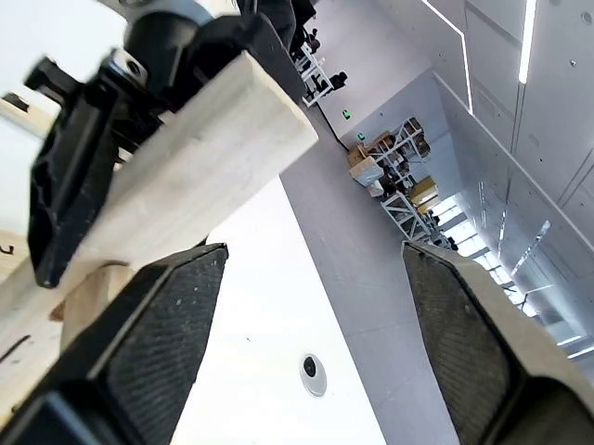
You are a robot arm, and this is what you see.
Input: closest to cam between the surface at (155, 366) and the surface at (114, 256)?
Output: the surface at (155, 366)
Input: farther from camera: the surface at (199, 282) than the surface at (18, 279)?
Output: nope
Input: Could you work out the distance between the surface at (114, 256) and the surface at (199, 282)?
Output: 1.9 inches
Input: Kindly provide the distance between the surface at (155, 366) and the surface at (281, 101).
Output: 3.2 inches
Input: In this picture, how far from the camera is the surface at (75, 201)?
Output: 3.6 inches
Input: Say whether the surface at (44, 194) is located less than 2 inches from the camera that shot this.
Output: nope
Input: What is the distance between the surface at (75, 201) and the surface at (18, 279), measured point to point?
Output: 1.9 inches
